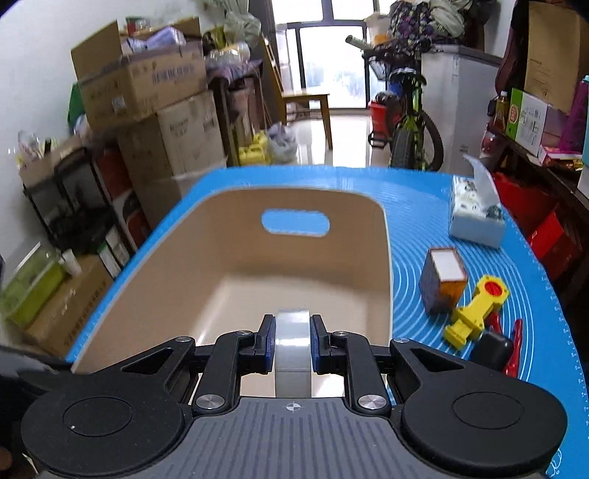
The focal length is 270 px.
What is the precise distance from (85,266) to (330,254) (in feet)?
3.068

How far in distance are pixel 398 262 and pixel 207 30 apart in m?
1.959

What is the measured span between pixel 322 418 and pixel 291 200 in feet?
0.885

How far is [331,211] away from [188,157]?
2.869ft

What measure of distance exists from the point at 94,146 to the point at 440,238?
3.786ft

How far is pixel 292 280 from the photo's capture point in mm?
351

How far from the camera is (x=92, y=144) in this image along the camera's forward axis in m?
0.776

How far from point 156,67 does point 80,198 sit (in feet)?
2.159

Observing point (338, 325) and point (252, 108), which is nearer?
point (338, 325)

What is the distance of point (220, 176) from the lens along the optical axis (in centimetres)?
63.4

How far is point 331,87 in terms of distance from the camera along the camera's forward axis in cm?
266.1

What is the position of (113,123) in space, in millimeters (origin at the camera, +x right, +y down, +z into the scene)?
(-613, -455, 696)

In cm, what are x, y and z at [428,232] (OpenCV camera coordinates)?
(21.4, -4.3, 40.4)

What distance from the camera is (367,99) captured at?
2.652 metres

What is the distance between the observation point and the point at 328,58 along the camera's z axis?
2.423 meters

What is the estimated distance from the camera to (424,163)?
0.835 meters

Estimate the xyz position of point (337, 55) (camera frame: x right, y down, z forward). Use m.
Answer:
(0.464, -2.226, 2.389)

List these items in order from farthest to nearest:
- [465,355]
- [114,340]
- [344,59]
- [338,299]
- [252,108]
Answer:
[344,59] → [252,108] → [338,299] → [465,355] → [114,340]

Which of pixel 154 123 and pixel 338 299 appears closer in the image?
pixel 338 299

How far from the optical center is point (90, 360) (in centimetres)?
15.4

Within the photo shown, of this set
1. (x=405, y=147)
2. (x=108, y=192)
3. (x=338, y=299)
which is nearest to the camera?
(x=338, y=299)

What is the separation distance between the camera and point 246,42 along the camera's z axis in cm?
135.0

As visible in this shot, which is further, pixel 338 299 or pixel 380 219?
pixel 338 299
